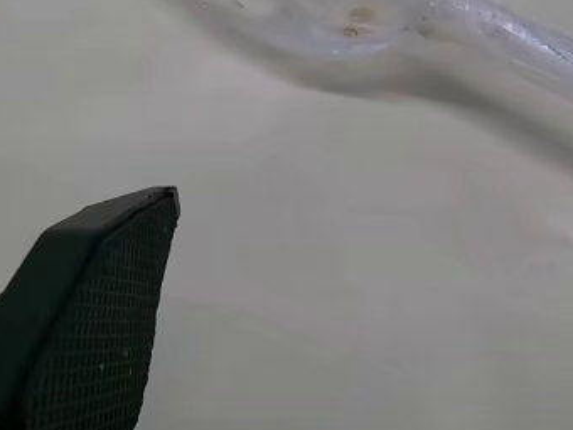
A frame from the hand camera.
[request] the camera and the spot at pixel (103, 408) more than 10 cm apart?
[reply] No
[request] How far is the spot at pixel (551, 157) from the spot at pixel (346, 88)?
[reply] The 3D distance between the spot at pixel (551, 157) and the spot at pixel (346, 88) comes to 7.1 cm.
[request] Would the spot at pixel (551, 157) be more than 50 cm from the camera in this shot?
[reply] No
